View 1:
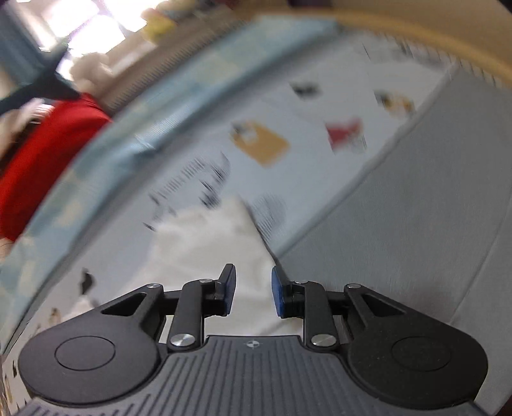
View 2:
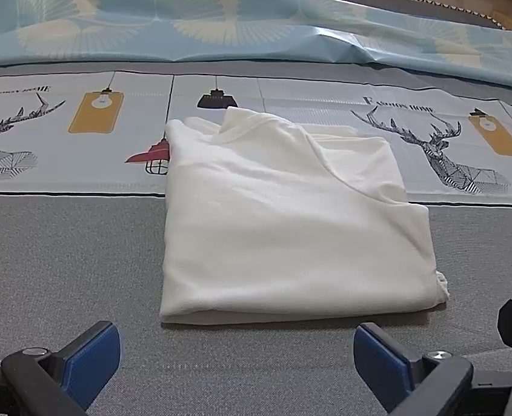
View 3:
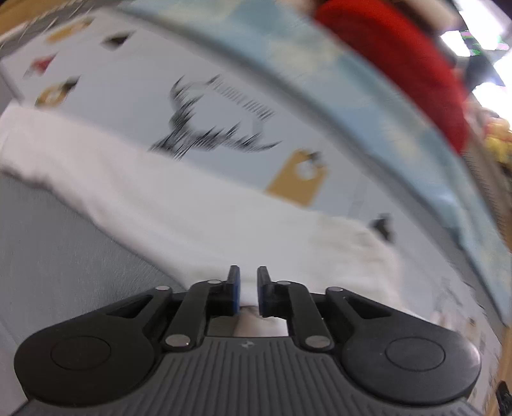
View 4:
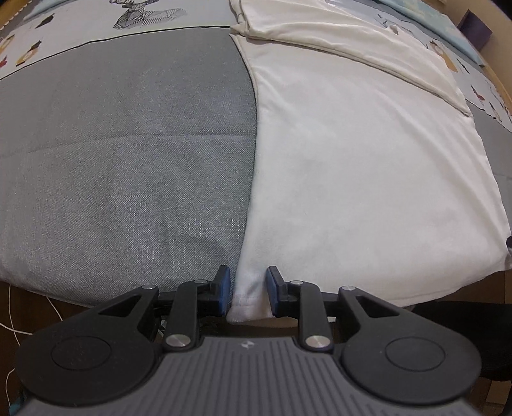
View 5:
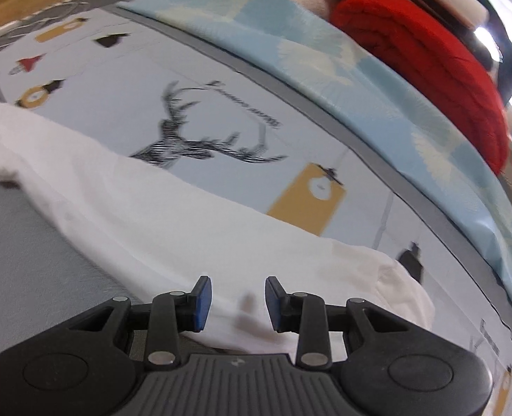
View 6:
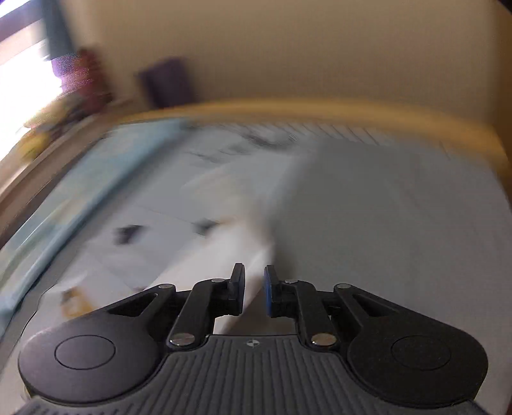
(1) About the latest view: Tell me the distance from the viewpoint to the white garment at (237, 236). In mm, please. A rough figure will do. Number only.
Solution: 334
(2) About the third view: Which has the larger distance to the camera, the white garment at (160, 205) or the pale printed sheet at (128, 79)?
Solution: pale printed sheet
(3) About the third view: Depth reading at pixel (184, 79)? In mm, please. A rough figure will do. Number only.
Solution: 334
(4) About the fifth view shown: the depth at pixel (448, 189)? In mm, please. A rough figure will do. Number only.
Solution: 403
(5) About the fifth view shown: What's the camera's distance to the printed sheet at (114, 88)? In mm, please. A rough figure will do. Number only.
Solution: 298
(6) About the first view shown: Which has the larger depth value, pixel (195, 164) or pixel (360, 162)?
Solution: pixel (195, 164)
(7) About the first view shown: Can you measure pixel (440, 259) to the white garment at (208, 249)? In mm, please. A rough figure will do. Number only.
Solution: 282
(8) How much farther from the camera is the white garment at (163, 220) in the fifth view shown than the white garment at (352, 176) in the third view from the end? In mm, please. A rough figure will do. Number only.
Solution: 37
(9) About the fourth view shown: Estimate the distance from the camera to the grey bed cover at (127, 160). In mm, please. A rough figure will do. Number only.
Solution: 180
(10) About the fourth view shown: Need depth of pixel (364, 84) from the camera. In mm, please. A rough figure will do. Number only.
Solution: 243
